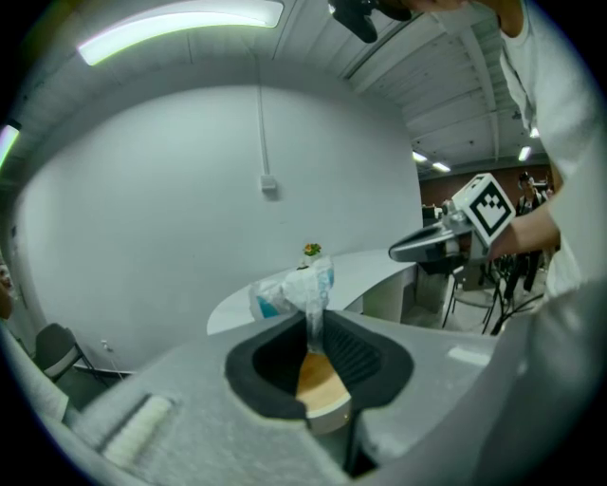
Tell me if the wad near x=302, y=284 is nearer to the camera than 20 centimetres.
yes
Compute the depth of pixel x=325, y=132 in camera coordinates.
96.2 centimetres
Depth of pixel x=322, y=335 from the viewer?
9.5 centimetres
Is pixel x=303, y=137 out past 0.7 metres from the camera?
yes
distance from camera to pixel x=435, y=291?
140.6 centimetres
